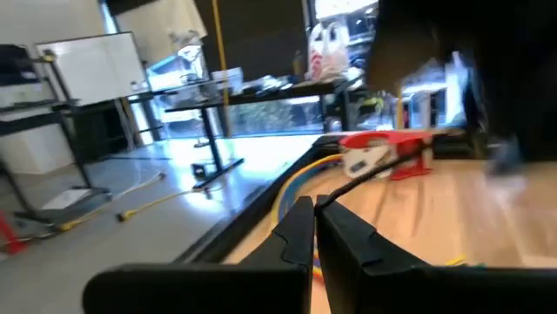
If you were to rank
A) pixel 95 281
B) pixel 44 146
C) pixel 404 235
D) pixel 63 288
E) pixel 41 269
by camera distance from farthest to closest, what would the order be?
1. pixel 44 146
2. pixel 41 269
3. pixel 63 288
4. pixel 404 235
5. pixel 95 281

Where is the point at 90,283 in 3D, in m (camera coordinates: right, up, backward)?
(-0.024, -0.016, -0.035)

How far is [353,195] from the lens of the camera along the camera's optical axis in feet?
1.321

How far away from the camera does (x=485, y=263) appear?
0.246 meters

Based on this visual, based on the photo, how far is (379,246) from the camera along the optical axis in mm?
63

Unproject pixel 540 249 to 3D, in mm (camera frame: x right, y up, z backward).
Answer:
(233, -81, -250)

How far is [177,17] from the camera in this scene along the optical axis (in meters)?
3.598

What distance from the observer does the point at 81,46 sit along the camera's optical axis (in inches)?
136.79

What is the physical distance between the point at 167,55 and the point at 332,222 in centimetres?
431.2

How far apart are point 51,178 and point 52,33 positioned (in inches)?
71.21

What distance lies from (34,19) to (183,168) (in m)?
2.545

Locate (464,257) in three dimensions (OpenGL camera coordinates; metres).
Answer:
(0.170, -0.091, -0.258)

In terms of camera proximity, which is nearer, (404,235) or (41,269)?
(404,235)

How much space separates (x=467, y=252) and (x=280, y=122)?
350.3 centimetres

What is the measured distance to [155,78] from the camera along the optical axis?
13.171 ft

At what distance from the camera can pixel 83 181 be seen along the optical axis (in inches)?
118.15

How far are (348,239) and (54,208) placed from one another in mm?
3160

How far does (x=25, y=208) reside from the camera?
2.451 metres

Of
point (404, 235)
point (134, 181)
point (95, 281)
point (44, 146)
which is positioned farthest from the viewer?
point (44, 146)

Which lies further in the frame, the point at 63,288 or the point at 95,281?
the point at 63,288

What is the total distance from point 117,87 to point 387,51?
4.486m

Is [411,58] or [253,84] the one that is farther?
[253,84]

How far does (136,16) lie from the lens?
149.36 inches
